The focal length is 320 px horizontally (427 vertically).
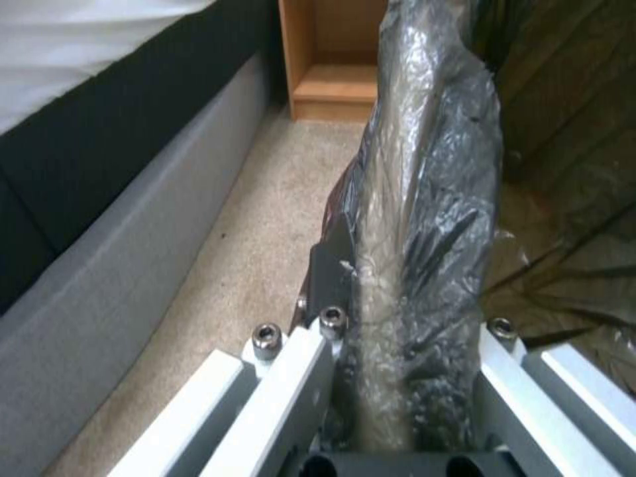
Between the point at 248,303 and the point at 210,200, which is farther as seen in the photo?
the point at 210,200

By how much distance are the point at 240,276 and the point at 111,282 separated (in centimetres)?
22.6

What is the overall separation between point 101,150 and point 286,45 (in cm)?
60.2

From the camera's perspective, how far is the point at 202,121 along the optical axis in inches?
25.39

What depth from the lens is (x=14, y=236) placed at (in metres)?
0.374

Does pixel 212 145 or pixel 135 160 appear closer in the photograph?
pixel 135 160

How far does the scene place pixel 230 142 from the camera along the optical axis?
77.8 cm

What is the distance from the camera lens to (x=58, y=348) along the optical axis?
42.1 centimetres

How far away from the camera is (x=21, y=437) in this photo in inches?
15.89

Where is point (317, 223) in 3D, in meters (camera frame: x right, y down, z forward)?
(0.000, -0.028, 0.718)

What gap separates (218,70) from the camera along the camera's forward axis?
68.7cm

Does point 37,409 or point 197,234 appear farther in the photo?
point 197,234

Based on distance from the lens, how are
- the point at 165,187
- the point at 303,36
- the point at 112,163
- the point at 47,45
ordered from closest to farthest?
the point at 47,45 < the point at 112,163 < the point at 165,187 < the point at 303,36

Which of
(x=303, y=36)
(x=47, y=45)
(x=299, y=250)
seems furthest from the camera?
(x=303, y=36)

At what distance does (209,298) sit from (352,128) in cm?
56.8

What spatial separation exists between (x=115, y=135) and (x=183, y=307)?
25.5cm

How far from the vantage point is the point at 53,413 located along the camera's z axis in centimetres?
43.5

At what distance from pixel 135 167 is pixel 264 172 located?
38.0 cm

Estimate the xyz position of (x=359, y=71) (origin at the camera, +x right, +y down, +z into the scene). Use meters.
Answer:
(0.137, -0.411, 1.045)

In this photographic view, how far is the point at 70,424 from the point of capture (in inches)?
18.13

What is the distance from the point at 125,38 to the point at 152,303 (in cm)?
31.8

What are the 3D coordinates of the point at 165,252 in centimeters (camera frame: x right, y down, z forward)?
(-27.3, 1.6, 57.8)

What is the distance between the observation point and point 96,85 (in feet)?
1.405
